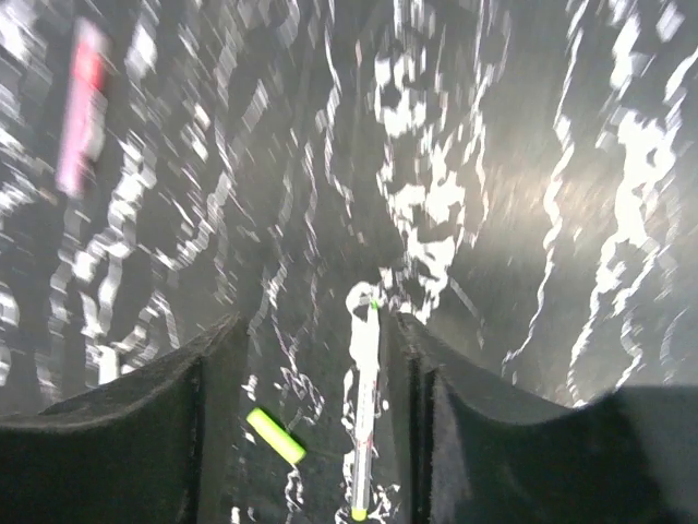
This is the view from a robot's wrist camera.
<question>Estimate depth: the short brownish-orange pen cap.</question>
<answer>I can't see the short brownish-orange pen cap here.</answer>
<question>Looking at this photo, what's the depth of the green cap?</question>
<answer>30.1 centimeters</answer>
